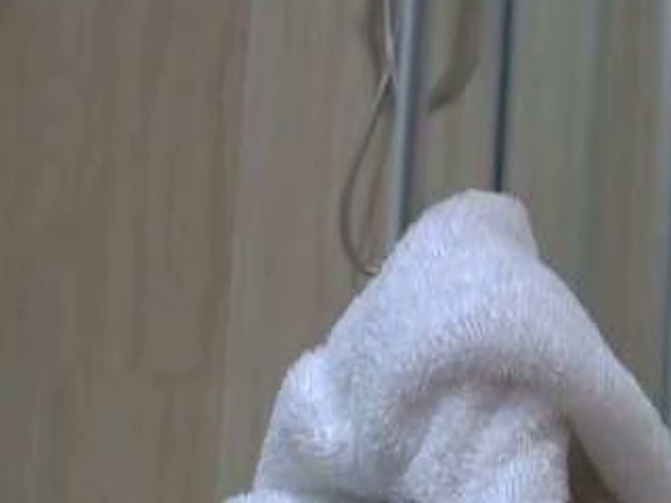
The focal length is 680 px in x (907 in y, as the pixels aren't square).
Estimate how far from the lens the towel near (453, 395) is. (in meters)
0.179
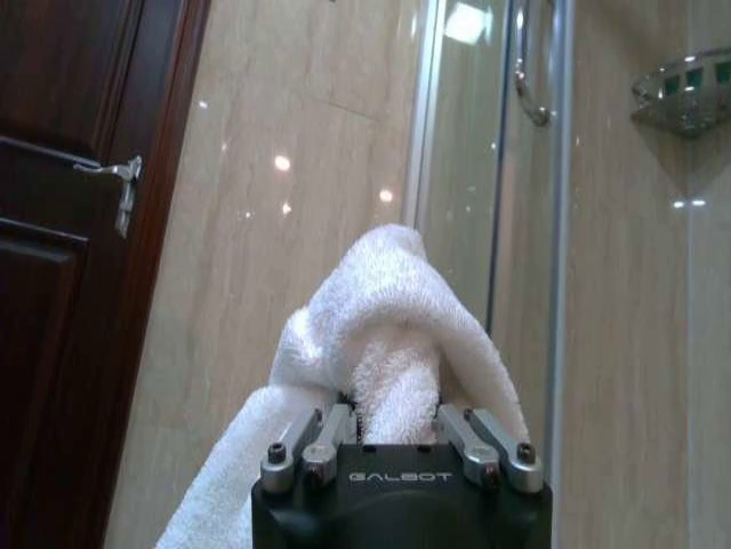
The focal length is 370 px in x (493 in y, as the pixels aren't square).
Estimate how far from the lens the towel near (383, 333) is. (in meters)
0.183
